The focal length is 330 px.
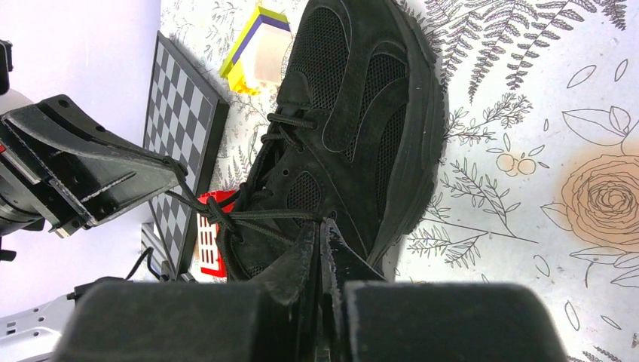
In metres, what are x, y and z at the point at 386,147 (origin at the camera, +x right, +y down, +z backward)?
(0.035, -0.021, -0.180)

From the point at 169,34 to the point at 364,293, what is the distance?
2.317 feet

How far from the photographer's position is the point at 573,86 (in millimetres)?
150

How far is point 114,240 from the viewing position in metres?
0.761

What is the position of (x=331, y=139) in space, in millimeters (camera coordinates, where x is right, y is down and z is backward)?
(5, -25, -179)

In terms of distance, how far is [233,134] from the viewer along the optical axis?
1.347 feet

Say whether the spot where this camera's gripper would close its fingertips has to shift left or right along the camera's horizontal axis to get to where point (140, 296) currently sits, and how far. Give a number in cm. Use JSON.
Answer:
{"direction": "left", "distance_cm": 1.8}

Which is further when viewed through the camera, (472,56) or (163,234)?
(163,234)

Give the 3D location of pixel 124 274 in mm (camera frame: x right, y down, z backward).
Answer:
(-485, 221, -792)

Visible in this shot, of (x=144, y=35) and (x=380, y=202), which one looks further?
(x=144, y=35)

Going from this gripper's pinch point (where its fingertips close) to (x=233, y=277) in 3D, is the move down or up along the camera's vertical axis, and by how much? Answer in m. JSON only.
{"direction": "down", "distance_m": 0.036}

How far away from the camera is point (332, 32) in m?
0.181

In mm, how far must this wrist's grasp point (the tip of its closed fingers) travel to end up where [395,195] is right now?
59

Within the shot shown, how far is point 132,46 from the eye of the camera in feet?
2.285

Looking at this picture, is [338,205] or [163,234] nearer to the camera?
[338,205]

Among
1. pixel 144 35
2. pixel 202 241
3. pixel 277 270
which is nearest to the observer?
pixel 277 270

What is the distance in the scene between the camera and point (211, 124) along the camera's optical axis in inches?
16.17

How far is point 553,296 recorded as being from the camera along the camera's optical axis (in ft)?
0.517

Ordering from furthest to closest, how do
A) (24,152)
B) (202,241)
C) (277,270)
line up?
(202,241) > (24,152) > (277,270)

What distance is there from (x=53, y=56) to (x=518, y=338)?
835mm

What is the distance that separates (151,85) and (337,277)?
67.0cm

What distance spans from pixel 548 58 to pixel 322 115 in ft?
0.378

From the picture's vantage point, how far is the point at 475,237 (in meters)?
0.185

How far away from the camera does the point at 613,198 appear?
14.0 centimetres

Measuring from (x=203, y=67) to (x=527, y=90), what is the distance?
1.443ft

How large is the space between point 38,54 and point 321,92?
2.319 ft

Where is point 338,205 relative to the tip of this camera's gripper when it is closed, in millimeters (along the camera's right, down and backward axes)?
(10, -7, -31)
